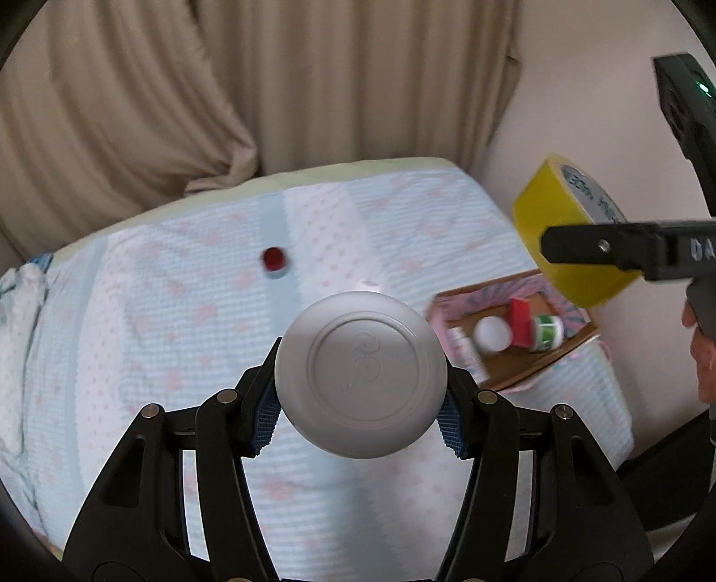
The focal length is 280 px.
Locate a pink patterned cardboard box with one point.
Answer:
[577,340]

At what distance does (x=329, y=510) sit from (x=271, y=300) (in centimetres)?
41.6

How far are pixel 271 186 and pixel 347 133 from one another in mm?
282

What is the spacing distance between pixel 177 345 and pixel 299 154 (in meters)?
0.65

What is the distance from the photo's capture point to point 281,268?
56.6 cm

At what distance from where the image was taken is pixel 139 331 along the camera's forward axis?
0.47 m

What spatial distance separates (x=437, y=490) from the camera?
0.34 m

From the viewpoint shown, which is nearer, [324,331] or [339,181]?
[324,331]

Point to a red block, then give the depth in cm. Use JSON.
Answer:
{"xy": [520, 320], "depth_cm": 47.3}

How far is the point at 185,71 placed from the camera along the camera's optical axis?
391mm

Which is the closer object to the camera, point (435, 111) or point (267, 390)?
point (267, 390)

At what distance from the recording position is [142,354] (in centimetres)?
44.4

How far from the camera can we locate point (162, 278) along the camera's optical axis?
561 millimetres

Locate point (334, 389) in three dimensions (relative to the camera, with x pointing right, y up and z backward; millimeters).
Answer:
(-7, -35, -83)

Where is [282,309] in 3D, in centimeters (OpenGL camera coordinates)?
(-14.9, -6.1, -54.1)

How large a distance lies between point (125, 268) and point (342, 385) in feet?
2.65

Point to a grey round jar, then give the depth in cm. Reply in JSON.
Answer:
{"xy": [360, 375], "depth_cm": 8.6}

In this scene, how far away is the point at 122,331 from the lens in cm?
46.7

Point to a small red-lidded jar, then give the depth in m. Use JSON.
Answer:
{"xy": [274, 260], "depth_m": 0.568}

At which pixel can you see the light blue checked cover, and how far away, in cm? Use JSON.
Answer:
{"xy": [157, 340], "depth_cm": 46.9}

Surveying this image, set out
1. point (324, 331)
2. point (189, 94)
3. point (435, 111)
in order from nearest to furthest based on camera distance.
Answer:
point (324, 331) < point (189, 94) < point (435, 111)

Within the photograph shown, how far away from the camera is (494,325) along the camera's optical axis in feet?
1.54
